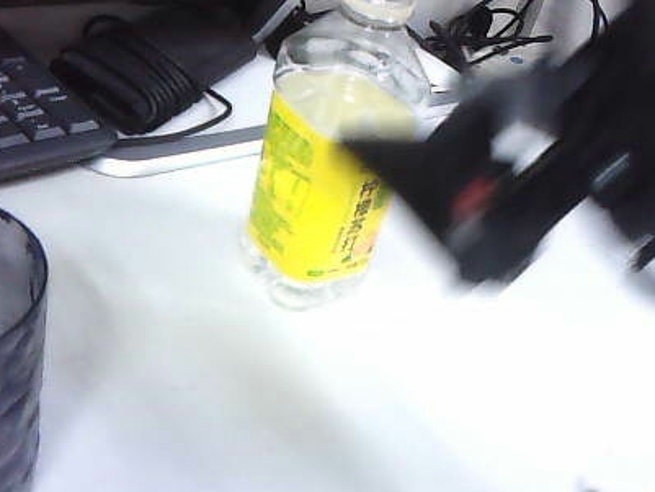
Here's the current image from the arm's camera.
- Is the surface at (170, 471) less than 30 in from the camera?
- yep
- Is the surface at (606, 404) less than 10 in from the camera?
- nope
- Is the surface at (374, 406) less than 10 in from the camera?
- nope
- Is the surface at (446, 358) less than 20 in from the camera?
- yep
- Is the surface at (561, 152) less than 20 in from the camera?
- yep
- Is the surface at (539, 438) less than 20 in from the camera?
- yep
